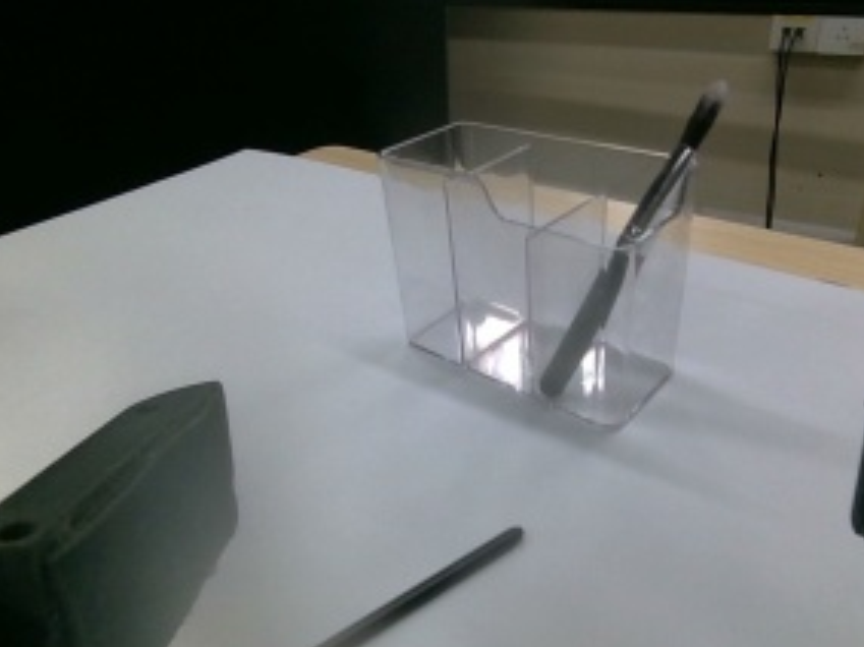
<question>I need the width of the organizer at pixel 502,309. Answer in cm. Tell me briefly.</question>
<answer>Width-wise, the organizer at pixel 502,309 comes in at 13.2 centimetres.</answer>
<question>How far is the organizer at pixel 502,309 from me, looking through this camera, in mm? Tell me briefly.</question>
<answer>The camera is separated from the organizer at pixel 502,309 by 286 millimetres.</answer>
